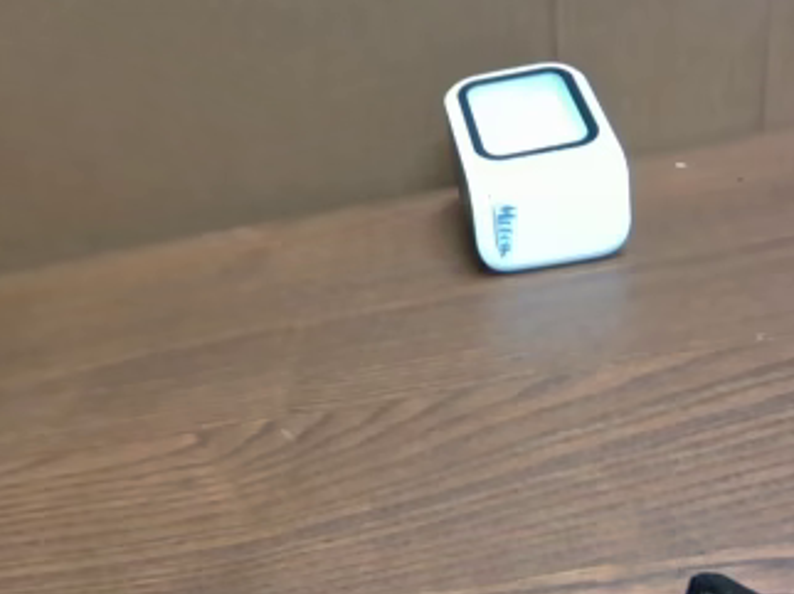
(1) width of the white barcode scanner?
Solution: 91 mm
